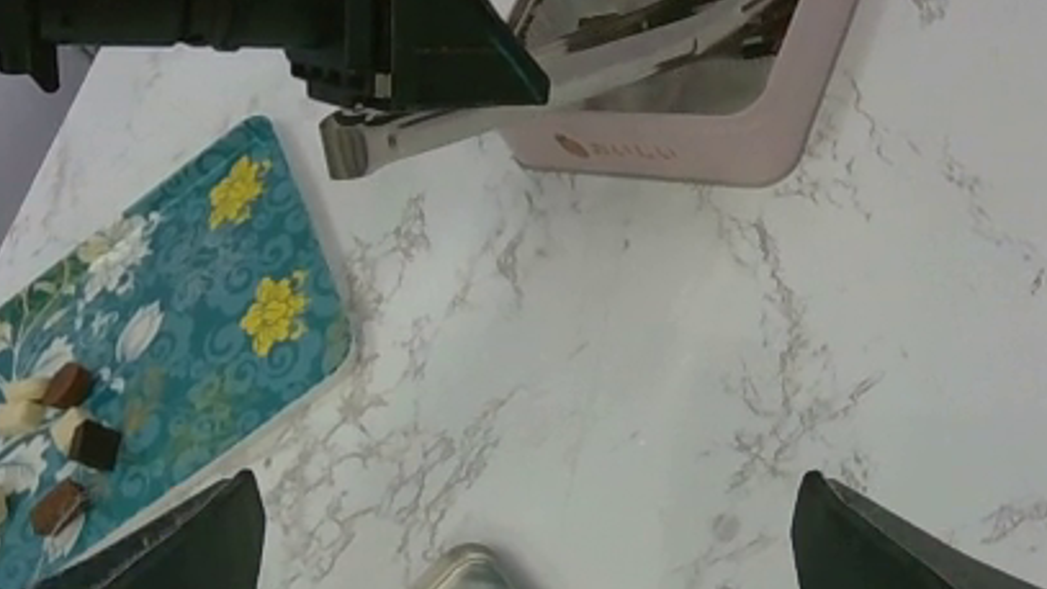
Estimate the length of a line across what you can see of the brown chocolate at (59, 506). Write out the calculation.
Real span ≈ 4.0 cm
Edge pixels: (35, 531), (80, 486)
Apparent span = √((80 − 35)² + (531 − 486)²) = 64 px
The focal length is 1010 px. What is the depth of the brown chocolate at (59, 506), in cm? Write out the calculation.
Depth = focal length × real span / apparent span = 1010 × 4.0 / 64 = 63.1 cm
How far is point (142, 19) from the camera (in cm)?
34.8
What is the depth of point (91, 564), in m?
0.108
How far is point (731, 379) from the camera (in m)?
0.482
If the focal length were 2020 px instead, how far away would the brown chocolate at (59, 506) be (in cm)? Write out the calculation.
Depth = focal length × real span / apparent span = 2020 × 4.0 / 64 = 126.2 cm
